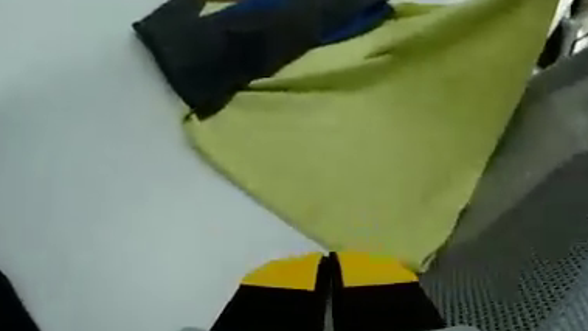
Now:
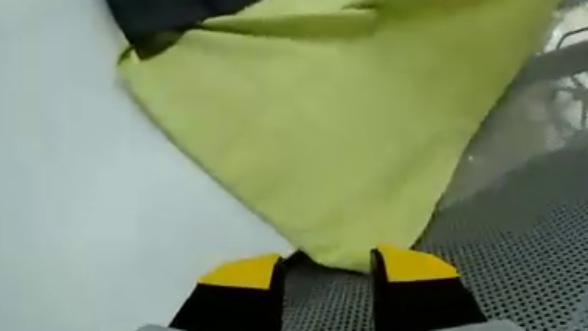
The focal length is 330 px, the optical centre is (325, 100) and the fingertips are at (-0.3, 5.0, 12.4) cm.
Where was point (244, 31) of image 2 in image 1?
[284, 88]
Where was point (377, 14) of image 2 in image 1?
[395, 58]
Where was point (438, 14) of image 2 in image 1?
[447, 49]
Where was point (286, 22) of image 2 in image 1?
[318, 76]
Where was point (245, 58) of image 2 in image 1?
[288, 110]
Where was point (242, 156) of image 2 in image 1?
[297, 193]
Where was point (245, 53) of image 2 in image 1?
[287, 106]
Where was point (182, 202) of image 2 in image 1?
[249, 236]
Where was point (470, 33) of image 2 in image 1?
[476, 61]
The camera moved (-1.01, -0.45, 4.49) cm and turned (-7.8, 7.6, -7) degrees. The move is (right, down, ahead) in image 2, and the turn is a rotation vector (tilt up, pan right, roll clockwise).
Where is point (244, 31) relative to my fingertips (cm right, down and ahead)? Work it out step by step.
Match in image 1: (284, 88)
Lens distortion: small
With the camera's turn undone = (284, 88) rotated by (7.8, -7.6, 7) degrees = (242, 34)
Disparity in y = 34 - 31 = 3 px, too small to triangulate
Depth: about 25.5 cm
Right of the camera: about -6.5 cm
Down from the camera: about -5.5 cm
From the fingertips = (right, down, depth) - fingertips = (-6.5, -5.5, 25.5) - (-0.3, 5.0, 12.4) = (-6.2, -10.5, 13.1) cm
Between the fingers? no
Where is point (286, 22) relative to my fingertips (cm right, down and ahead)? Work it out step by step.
Match in image 1: (318, 76)
Lens distortion: small
With the camera's turn undone = (318, 76) rotated by (7.8, -7.6, 7) degrees = (279, 26)
Disparity in x = 279 - 286 = -7 px, too small to triangulate
Depth: about 26.6 cm
Right of the camera: about -3.3 cm
Down from the camera: about -6.5 cm
From the fingertips = (right, down, depth) - fingertips = (-3.3, -6.5, 26.6) - (-0.3, 5.0, 12.4) = (-3.0, -11.5, 14.2) cm
Between the fingers? no
